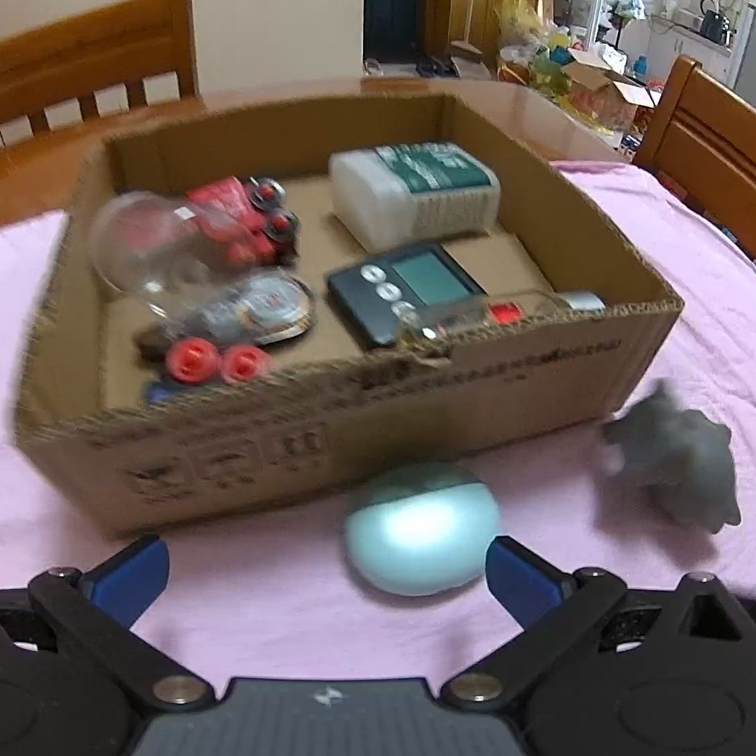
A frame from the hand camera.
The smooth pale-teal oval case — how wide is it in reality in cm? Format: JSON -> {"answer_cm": 5.6}
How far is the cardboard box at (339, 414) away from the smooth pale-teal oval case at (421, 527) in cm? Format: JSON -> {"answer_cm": 5.1}
